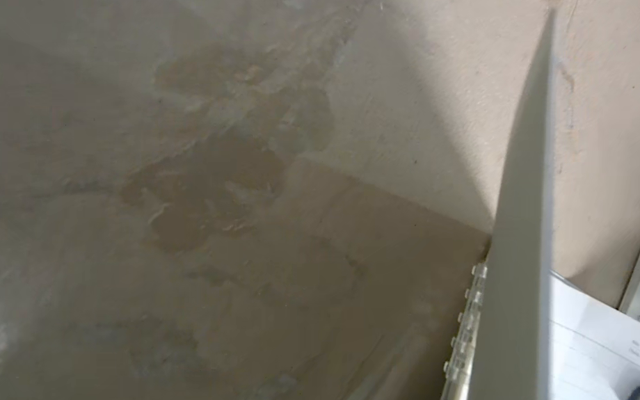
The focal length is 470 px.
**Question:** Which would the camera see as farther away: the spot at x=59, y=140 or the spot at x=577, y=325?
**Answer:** spot at x=577, y=325

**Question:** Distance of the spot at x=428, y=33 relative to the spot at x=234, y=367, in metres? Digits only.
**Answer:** 0.114

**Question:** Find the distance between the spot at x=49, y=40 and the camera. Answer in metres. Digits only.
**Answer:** 0.106

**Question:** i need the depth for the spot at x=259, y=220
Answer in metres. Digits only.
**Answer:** 0.139

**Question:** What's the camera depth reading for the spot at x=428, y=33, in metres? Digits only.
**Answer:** 0.146

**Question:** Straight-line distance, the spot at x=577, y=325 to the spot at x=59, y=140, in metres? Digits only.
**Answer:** 0.217

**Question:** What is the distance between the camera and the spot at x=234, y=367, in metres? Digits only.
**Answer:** 0.150

